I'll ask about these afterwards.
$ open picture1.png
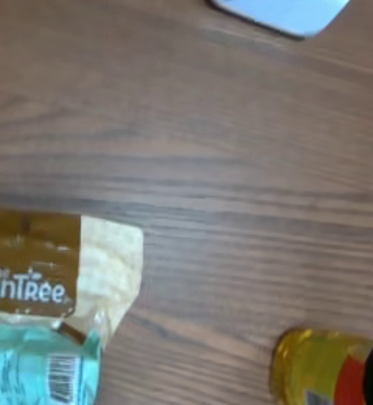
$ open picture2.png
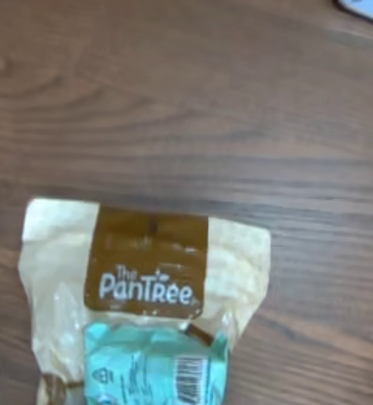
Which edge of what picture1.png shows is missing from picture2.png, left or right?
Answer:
right
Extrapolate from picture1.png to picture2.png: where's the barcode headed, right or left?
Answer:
right
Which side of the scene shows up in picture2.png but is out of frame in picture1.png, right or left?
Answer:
left
